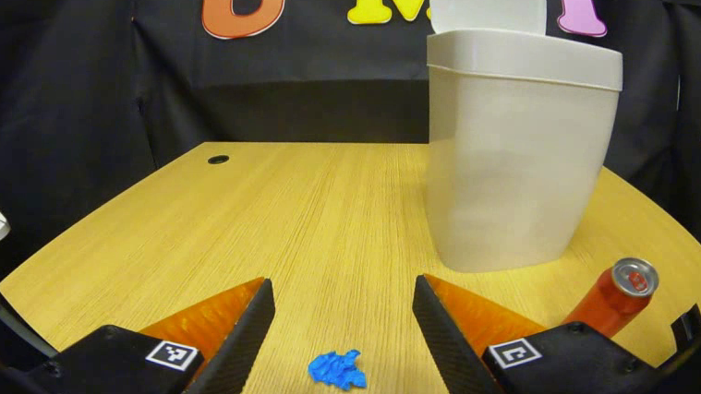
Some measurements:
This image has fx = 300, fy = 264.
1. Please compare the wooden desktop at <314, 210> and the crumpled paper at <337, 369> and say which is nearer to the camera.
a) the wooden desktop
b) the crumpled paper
b
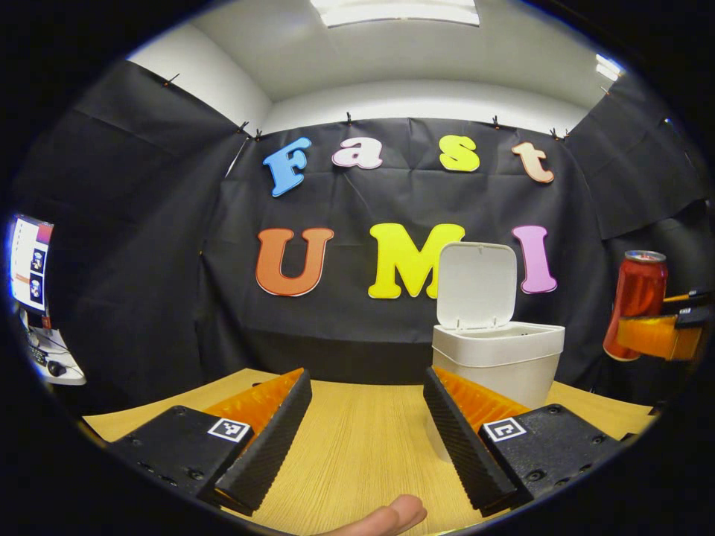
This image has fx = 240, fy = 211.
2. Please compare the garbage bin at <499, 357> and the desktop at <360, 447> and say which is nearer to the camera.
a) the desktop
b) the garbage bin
b
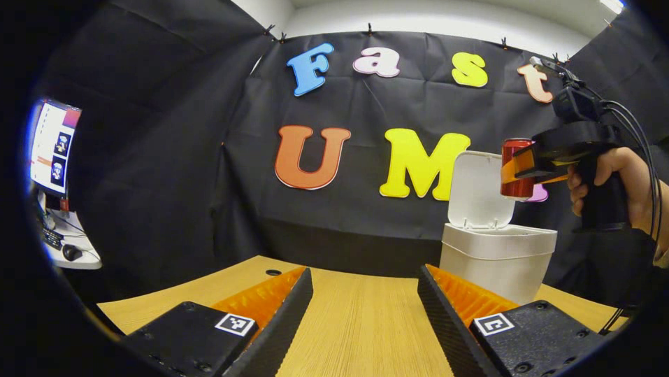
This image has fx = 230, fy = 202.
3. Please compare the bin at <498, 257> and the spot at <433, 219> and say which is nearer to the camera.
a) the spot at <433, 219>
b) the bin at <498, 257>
b
